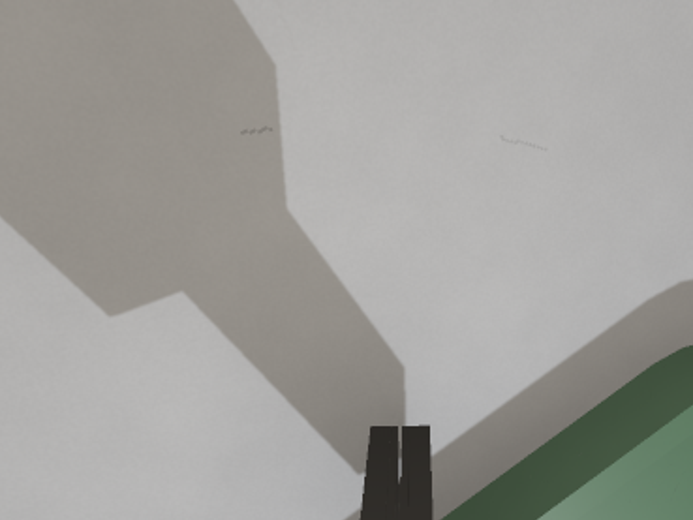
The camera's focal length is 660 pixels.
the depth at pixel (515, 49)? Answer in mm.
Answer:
127
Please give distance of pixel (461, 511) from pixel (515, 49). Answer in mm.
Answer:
107
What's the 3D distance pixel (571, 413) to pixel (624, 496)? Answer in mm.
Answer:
30
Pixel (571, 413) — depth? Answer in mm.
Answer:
157
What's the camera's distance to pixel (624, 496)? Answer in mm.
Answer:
164
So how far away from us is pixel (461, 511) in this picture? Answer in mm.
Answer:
158
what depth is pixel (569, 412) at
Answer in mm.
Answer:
157
